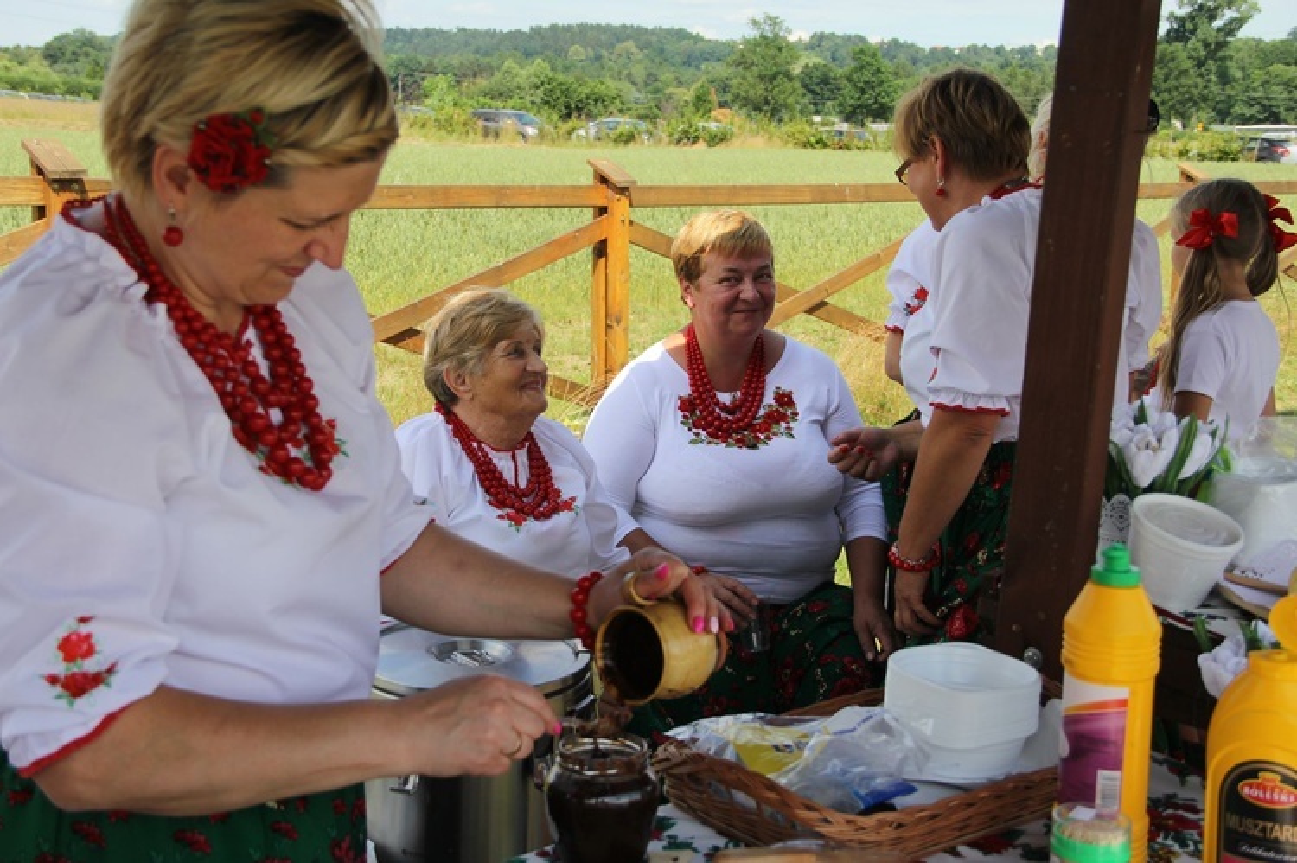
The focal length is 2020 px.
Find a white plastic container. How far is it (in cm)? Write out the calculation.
Pixel: (964, 708)
Edge pixels: (888, 664), (1024, 741)
Apparent size = sqrt((1024 - 888)^2 + (741 - 664)^2) = 156 px
Real size: about 16.8 cm
Distance from the camera = focal length * real size / apparent size = 2020 * 16.8 / 156 = 217.5 cm
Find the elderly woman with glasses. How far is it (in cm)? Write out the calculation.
Pixel: (958, 355)
Edge pixels: (938, 635), (979, 75)
Apparent size = sqrt((979 - 938)^2 + (635 - 75)^2) = 561 px
Real size: about 85.5 cm
Distance from the camera = focal length * real size / apparent size = 2020 * 85.5 / 561 = 307.9 cm
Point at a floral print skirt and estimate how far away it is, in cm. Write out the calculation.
Pixel: (780, 668)
Edge pixels: (628, 730), (855, 632)
Apparent size = sqrt((855 - 628)^2 + (730 - 632)^2) = 247 px
Real size: about 42.3 cm
Distance from the camera = focal length * real size / apparent size = 2020 * 42.3 / 247 = 345.9 cm
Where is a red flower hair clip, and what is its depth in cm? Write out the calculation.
Pixel: (230, 151)
Edge pixels: (198, 175), (265, 123)
Apparent size = sqrt((265 - 198)^2 + (175 - 123)^2) = 85 px
Real size: about 8.3 cm
Distance from the camera = focal length * real size / apparent size = 2020 * 8.3 / 85 = 197.2 cm
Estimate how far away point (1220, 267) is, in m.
4.200
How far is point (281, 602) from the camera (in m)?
2.070
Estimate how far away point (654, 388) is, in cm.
362.8
